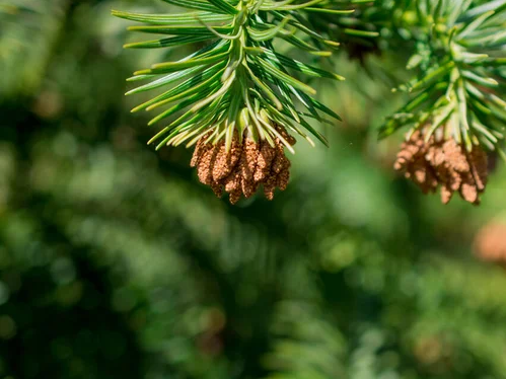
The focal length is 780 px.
Compute the depth of the brown pollen cone at column 243, row 166 in camera coordinates. I need it in millimeters.

About 205 millimeters.

Estimate the true distance between the brown pollen cone at column 243, row 166 and the spot at pixel column 227, row 174. I need it in millimeters.

About 5 millimeters.

Say the depth of the spot at pixel column 262, row 107. I need it in millimeters.

About 215 millimeters.

Please tell me the depth of the spot at pixel column 240, row 181 as seen from the camera. I need it in millimeters.

About 206 millimeters.

how far away is the spot at pixel column 227, row 174 from the camera in this shot
I need it in millimeters.

About 204 millimeters.

What is the distance between the camera and the spot at pixel column 245, row 38, in millimeters?

About 212 millimeters.

